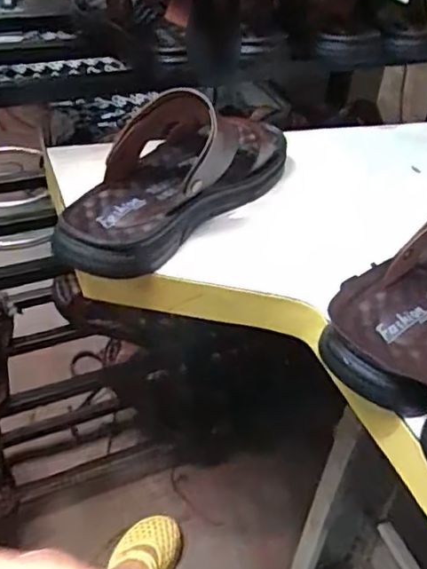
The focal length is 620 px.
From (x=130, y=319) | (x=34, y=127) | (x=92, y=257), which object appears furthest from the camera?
(x=34, y=127)

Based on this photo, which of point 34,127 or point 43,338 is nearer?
point 43,338

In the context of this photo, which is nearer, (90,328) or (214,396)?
(90,328)

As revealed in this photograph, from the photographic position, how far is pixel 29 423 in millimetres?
1109

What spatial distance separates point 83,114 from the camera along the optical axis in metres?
1.362

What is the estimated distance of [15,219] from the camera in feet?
2.692

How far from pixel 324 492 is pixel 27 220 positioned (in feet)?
1.731

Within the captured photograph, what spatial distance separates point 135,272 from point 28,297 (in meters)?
0.565

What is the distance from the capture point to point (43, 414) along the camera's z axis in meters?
1.116

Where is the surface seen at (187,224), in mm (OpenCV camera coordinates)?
(-22, -51, 520)

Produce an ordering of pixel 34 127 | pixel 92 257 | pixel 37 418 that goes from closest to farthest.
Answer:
pixel 92 257, pixel 37 418, pixel 34 127

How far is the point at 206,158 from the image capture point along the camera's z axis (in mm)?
493

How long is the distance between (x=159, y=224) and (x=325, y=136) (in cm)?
33.4

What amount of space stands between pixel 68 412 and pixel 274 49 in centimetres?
75.6

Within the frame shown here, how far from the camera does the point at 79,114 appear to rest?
1363mm

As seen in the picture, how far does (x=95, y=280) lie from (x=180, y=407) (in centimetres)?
74.1

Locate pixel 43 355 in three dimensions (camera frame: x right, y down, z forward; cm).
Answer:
(-36.1, 14.9, 132.9)

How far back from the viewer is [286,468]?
1.167 meters

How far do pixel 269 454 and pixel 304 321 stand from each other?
74.4cm

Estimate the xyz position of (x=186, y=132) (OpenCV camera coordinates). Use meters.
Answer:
(-0.027, -0.151, 0.604)

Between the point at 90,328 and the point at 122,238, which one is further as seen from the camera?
the point at 90,328

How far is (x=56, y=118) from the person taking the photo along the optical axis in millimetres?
1388

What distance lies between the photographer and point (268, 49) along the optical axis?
0.646 meters
